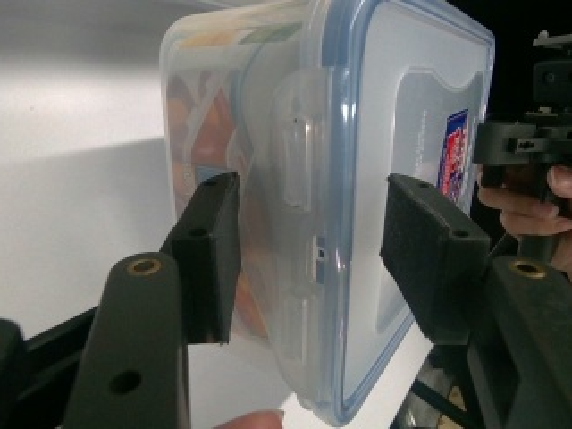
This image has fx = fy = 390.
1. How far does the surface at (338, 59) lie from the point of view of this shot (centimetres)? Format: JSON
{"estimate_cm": 8.9}
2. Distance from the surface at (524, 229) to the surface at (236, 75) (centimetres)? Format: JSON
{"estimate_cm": 29.2}
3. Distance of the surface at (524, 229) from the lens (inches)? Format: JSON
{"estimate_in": 12.3}
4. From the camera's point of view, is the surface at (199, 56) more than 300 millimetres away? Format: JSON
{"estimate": false}
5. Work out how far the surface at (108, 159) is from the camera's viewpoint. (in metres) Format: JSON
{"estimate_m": 0.154}
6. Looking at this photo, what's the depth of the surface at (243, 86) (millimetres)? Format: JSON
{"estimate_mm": 110}
